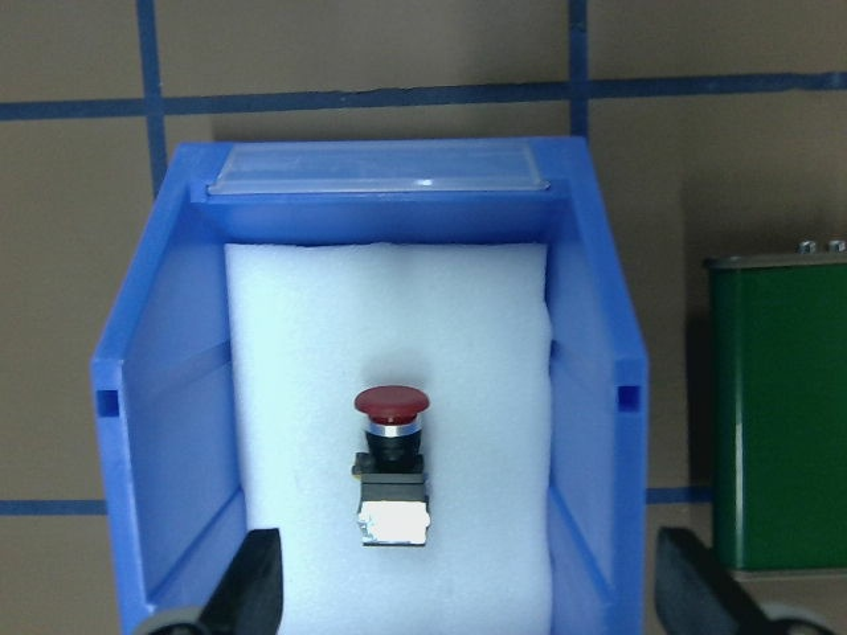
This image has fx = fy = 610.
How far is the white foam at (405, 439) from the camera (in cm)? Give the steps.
Real size: about 16.9 cm
Opposite edges: (239, 440), (548, 439)
Apparent size = sqrt((548 - 239)^2 + (440 - 439)^2) = 309 px
Distance = focal length * real size / apparent size = 610 * 16.9 / 309 = 33.4 cm
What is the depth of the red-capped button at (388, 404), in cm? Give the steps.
Real size: about 3.6 cm
Opposite edges: (355, 404), (428, 404)
Apparent size = 428 - 355 = 73 px
Distance = focal length * real size / apparent size = 610 * 3.6 / 73 = 30.1 cm
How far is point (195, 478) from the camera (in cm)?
28.8
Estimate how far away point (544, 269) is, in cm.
32.2
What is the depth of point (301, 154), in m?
0.30
